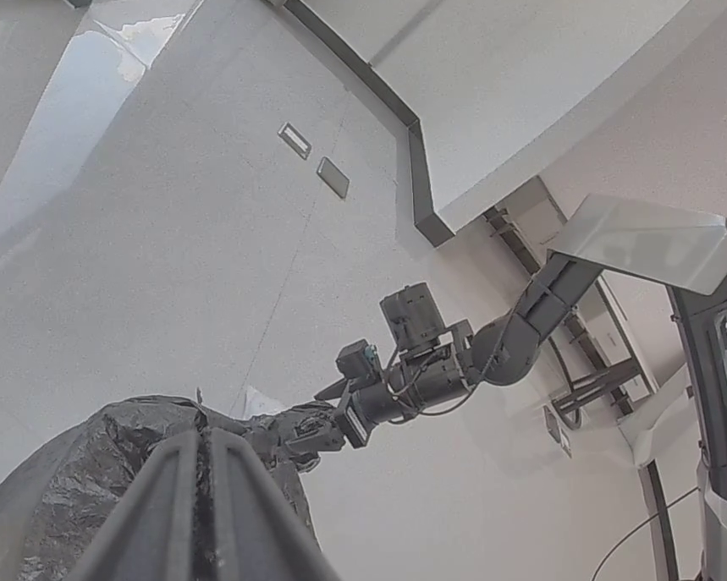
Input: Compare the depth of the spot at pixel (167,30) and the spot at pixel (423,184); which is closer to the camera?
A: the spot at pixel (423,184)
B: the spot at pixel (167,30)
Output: B
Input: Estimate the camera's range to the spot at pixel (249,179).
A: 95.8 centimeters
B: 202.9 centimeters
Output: A
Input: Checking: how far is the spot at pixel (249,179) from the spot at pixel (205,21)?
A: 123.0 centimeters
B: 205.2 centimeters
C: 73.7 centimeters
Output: C
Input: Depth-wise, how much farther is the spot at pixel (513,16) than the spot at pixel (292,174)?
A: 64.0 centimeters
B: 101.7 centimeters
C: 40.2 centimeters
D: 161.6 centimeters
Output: B
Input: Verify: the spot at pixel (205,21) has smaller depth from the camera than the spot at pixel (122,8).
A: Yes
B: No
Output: B
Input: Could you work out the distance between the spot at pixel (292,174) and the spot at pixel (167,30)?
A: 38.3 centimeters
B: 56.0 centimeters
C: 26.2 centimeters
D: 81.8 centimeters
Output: B
